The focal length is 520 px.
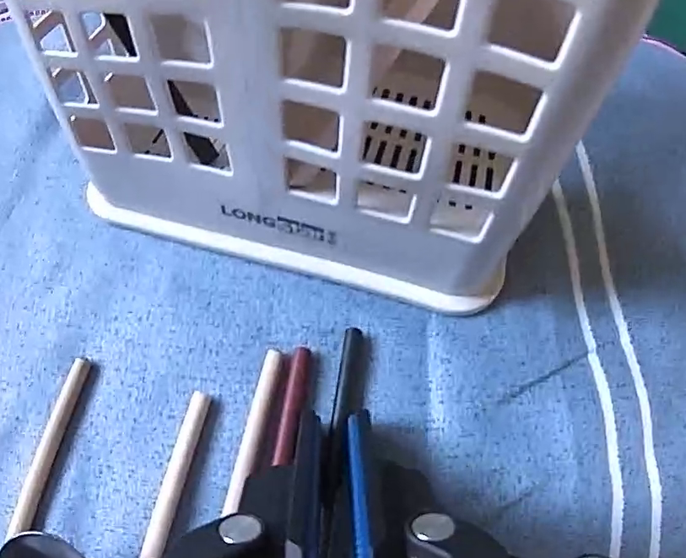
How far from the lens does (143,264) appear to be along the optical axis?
5.91 inches

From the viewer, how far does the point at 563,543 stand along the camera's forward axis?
114 millimetres

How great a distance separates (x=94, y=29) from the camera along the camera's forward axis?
0.318 feet

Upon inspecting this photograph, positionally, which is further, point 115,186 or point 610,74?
point 115,186

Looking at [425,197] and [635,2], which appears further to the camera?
[425,197]

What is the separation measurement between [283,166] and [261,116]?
0.015 metres

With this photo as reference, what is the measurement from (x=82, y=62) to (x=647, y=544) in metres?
0.191

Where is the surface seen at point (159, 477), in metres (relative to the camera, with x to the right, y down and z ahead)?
(-0.047, 0.050, 0.120)

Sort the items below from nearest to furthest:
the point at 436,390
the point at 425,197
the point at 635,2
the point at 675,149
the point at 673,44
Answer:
the point at 635,2 < the point at 425,197 < the point at 436,390 < the point at 675,149 < the point at 673,44

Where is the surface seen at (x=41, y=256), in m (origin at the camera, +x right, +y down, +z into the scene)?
(-0.098, -0.008, 0.149)

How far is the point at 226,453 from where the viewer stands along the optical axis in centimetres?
12.4

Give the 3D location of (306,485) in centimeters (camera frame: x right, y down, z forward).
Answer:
(-0.7, 3.9, 9.2)

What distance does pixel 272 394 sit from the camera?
0.130 m

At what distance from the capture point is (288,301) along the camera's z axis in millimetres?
146

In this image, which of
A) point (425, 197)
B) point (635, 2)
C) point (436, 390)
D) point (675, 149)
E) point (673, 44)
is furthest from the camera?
point (673, 44)

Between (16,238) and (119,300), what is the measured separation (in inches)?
1.99

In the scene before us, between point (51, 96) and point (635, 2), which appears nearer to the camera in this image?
point (635, 2)

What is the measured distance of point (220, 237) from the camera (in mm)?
150

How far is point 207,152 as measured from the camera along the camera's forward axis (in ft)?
0.419

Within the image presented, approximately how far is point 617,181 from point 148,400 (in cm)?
17.4

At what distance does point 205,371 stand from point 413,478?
0.215 feet

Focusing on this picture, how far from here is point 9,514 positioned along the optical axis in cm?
11.0

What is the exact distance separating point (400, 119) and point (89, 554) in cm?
12.6
